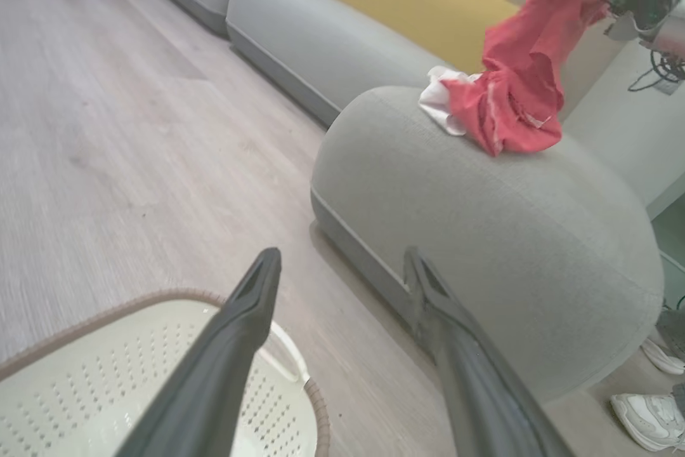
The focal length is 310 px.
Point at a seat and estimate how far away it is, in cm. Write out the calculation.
Pixel: (487, 241)
Edges: (328, 131), (651, 328)
Apparent size = √((651 − 328)² + (328 − 131)²) = 378 px
Real size ≈ 56.1 cm
Depth = focal length × real size ÷ apparent size = 310 × 56.1 ÷ 378 = 46.0 cm
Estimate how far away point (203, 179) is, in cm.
72.4
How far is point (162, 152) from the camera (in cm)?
73.9
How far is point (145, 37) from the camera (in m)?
1.244
